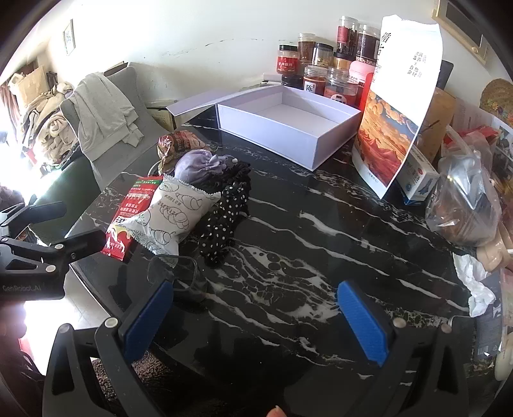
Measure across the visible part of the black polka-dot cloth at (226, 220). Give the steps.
True size: about 3.0 cm
Endpoints: (211, 213), (235, 225)
Size in pixels = sqrt((235 - 211)^2 + (225 - 213)^2) = 27 px
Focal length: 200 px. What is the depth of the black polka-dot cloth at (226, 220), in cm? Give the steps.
Distance from the camera = focal length * true size / size in pixels = 200 * 3.0 / 27 = 22.2 cm
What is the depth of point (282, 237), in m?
0.222
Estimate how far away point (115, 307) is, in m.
0.167
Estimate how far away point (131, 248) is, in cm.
21.2
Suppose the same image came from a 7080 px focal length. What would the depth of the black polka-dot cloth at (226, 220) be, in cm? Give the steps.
Distance from the camera = focal length * true size / size in pixels = 7080 * 3.0 / 27 = 786.7 cm
